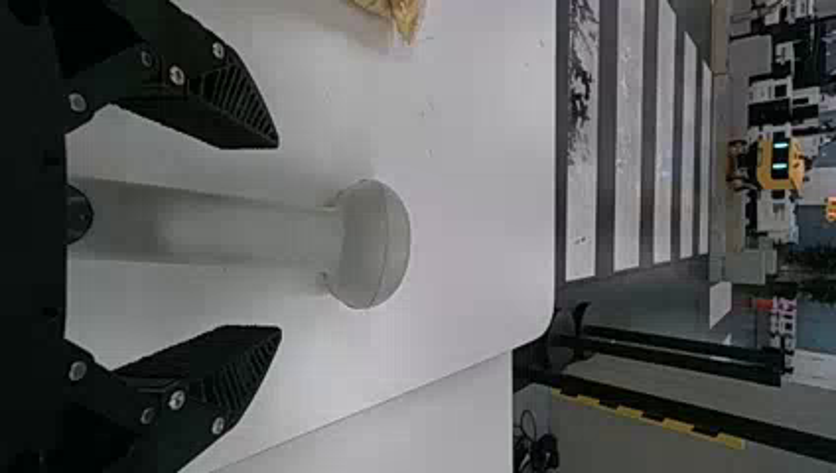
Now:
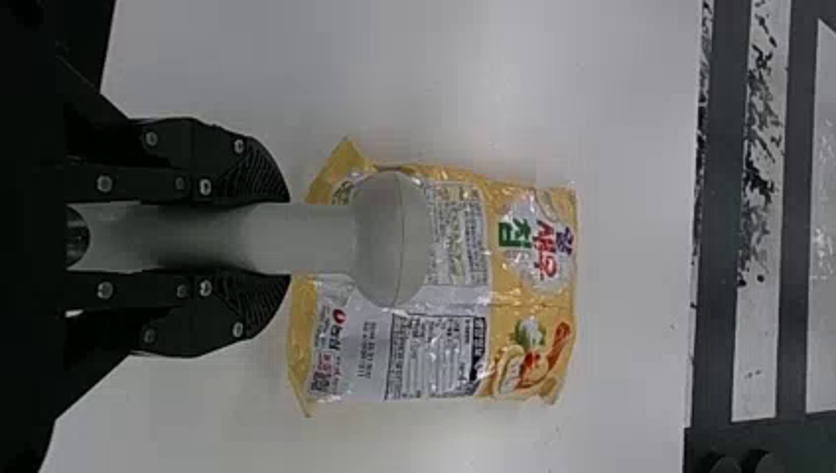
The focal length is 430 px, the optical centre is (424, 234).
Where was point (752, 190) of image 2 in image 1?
[576, 78]
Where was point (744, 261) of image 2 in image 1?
[572, 142]
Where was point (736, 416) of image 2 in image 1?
[569, 276]
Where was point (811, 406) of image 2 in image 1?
[617, 266]
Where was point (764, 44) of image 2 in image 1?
out of view
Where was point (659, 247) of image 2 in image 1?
out of view
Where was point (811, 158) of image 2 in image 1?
[617, 57]
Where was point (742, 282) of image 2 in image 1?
[571, 162]
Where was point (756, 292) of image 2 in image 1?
[581, 171]
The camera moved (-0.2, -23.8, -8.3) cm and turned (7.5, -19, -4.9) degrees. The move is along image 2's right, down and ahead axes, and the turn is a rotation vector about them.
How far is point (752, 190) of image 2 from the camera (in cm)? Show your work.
Same point in image 1: (576, 78)
Lens distortion: small
With the camera's turn undone = (576, 78) rotated by (-7.5, 19, 4.9) degrees = (768, 137)
Shift in y = 137 − 190 = -53 px
Pixels from centre = 137 − 234 = -97 px
Depth = (focal length × move down − pixels from centre × move ahead) ÷ shift = (430 × (-23.8) − (-97) × (-8.3)) ÷ (-53) = (-10234 − 805.1) ÷ (-53) = -11039.1 ÷ (-53) = 208.3 cm
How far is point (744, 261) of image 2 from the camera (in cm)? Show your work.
Same point in image 1: (572, 142)
Lens distortion: small
With the camera's turn undone = (572, 142) rotated by (-7.5, 19, 4.9) degrees = (761, 210)
Shift in y = 210 − 261 = -51 px
Pixels from centre = 210 − 234 = -24 px
Depth = (focal length × move down − pixels from centre × move ahead) ÷ shift = (430 × (-23.8) − (-24) × (-8.3)) ÷ (-51) = (-10234 − 199.2) ÷ (-51) = -10433.2 ÷ (-51) = 204.6 cm
